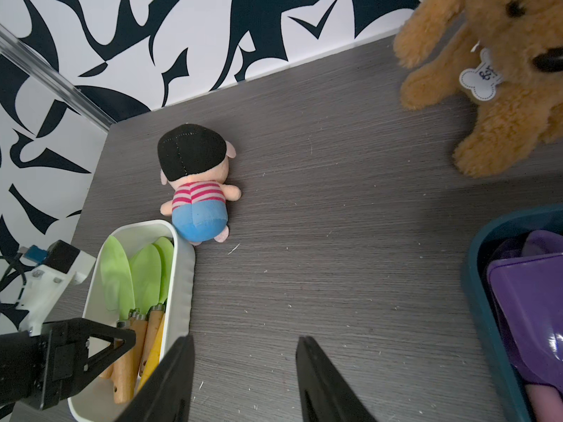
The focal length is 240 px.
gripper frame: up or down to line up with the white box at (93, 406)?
Shift down.
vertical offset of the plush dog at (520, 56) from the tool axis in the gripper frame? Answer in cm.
You'd move 10.6 cm up.
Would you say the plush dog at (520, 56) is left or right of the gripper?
Hmm, right.
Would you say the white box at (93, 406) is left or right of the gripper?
Hmm, left.
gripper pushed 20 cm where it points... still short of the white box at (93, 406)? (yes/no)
No
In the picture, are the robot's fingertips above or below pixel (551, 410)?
The robot's fingertips appear above pixel (551, 410) in the picture.
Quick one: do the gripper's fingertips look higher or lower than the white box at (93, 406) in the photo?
The gripper's fingertips are higher in the photo.
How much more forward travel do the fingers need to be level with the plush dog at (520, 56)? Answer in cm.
Still 14.6 cm.
